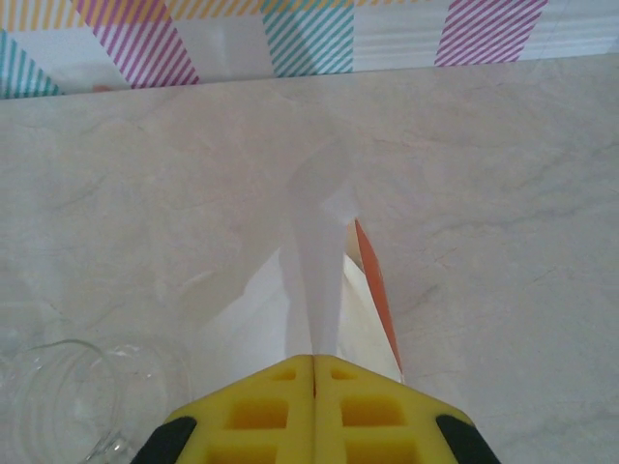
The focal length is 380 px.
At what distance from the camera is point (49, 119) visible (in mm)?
436

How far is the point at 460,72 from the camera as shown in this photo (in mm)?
407

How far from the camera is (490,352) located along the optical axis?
0.994ft

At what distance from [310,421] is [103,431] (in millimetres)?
324

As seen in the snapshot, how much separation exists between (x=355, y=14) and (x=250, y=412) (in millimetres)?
379

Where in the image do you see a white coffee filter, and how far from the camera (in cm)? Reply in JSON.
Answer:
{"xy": [316, 260], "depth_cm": 34.5}

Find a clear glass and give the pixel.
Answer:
[58, 407]

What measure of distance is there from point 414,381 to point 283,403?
10.34 inches

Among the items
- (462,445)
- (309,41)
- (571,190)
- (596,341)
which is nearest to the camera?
(462,445)

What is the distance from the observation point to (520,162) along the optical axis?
0.361 m

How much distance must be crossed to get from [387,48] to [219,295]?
0.301 m

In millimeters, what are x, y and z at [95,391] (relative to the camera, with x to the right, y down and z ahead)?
(-178, 135, 320)

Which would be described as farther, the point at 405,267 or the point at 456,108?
the point at 456,108

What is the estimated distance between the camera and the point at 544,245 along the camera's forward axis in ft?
1.085

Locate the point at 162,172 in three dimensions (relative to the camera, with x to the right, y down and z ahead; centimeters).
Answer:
(-14.9, -6.3, 39.5)

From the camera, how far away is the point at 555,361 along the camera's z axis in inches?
11.66

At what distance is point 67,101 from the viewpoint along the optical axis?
1.453ft

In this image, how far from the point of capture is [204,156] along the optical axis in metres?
0.398
